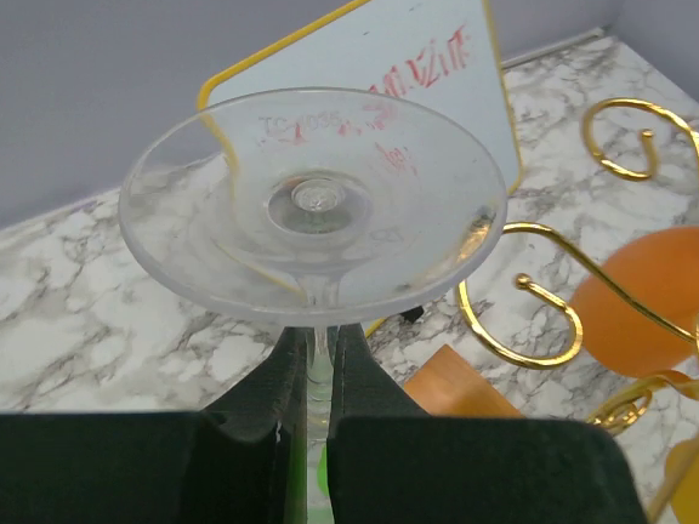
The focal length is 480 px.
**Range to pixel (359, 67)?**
16.5 inches

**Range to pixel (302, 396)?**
3.6 inches

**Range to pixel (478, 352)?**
20.2 inches

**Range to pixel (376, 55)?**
16.9 inches

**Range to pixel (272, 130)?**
4.3 inches

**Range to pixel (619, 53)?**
32.7 inches

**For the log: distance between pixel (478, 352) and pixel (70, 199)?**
19.7 inches

